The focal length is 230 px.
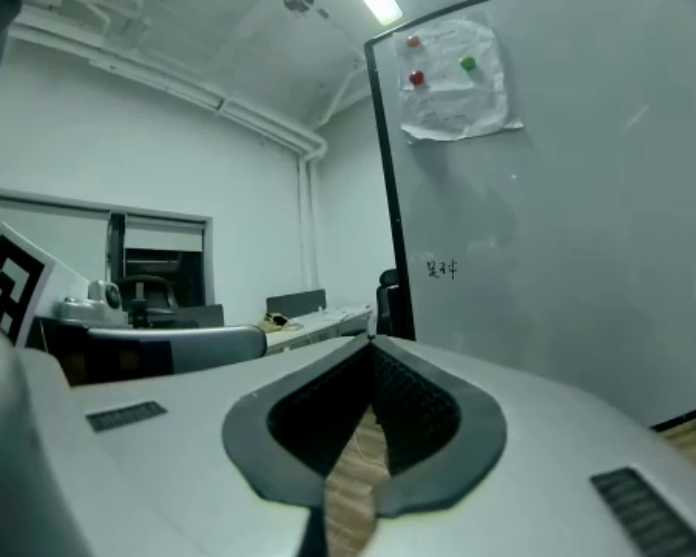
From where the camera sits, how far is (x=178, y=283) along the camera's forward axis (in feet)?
6.286

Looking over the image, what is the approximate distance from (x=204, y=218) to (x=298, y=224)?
1.089 metres

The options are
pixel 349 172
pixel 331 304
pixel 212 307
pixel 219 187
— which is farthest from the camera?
pixel 331 304

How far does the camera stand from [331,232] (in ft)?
9.178

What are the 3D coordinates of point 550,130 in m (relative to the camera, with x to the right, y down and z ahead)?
(0.307, -0.211, 0.229)

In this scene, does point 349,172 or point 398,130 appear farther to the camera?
point 349,172

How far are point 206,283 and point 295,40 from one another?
2.576 m

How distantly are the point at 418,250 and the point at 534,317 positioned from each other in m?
0.209

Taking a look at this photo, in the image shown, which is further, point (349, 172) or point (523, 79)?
point (349, 172)

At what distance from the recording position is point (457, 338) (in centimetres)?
35.4

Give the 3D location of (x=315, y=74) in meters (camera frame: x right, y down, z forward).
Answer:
(-0.451, -2.374, 2.108)

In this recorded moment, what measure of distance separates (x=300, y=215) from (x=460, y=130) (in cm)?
263.4

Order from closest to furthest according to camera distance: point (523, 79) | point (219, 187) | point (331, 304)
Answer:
point (523, 79) → point (219, 187) → point (331, 304)

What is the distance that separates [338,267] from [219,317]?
141.2cm

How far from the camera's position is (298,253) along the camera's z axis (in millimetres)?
2742

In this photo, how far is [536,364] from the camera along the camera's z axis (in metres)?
0.291

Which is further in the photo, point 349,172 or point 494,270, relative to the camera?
point 349,172

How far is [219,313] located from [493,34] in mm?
2208

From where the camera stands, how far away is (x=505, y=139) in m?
0.270

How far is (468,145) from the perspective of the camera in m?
0.303

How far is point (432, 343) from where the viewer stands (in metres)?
0.378

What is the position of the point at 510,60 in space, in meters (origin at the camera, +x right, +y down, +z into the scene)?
(0.276, -0.361, 0.230)

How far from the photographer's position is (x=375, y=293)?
2555 millimetres
